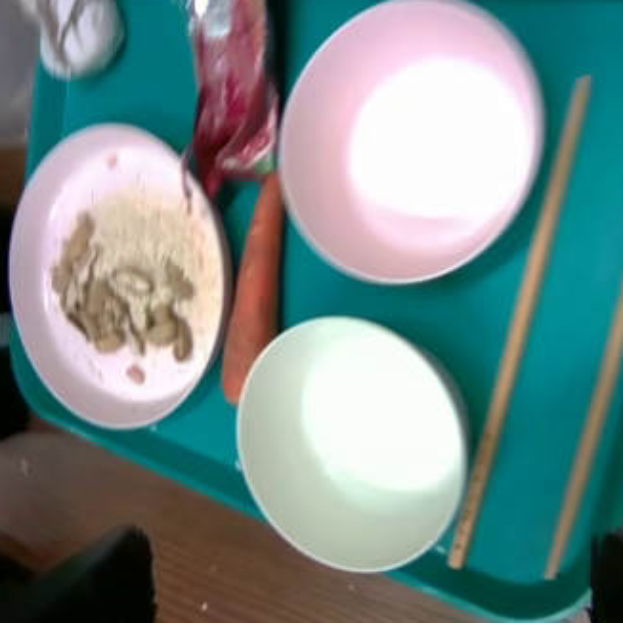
Based on the image, should the gripper go right or left to line up with the white bowl at pixel 352,417?
[A] right
[B] left

B

Judging by the image, which way, down or up, should the teal tray at pixel 612,35 go to reach the white bowl at pixel 352,417?
[A] down
[B] up

A

What horizontal direction, left or right, takes the white bowl at pixel 352,417 to the teal tray at pixel 612,35 in this picture?
[A] right
[B] left

A

